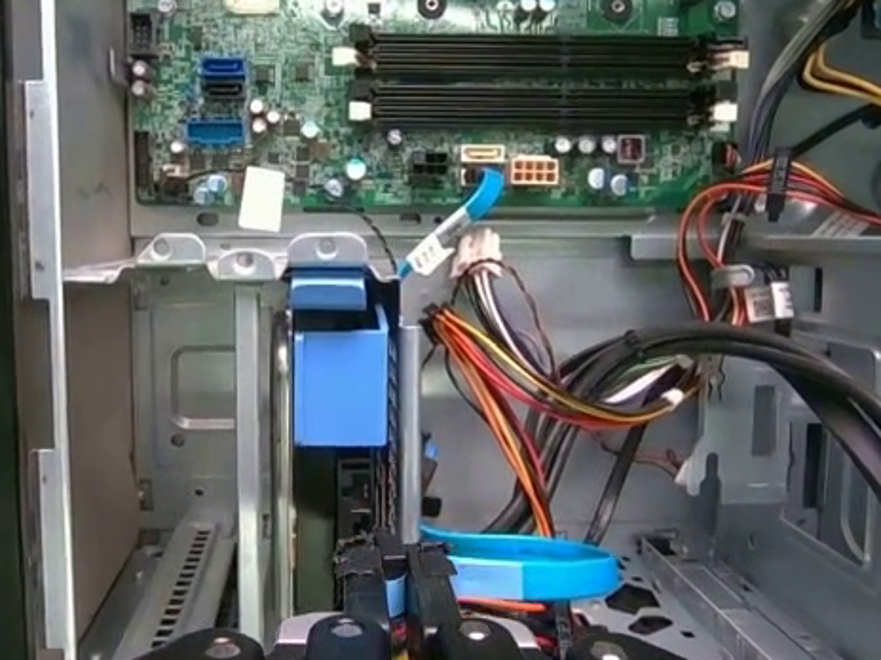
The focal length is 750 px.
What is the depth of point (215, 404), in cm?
32.6
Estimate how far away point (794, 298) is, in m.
0.269
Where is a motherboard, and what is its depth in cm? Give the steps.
Pixel: (380, 14)
Opposite edges: (128, 20), (737, 20)
Span in pixels = 737 − 128 = 609 px
Actual span ≈ 24.3 cm
Distance = focal length × actual span / span in pixels = 750 × 24.3 / 609 = 29.9 cm
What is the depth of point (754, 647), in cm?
23.8
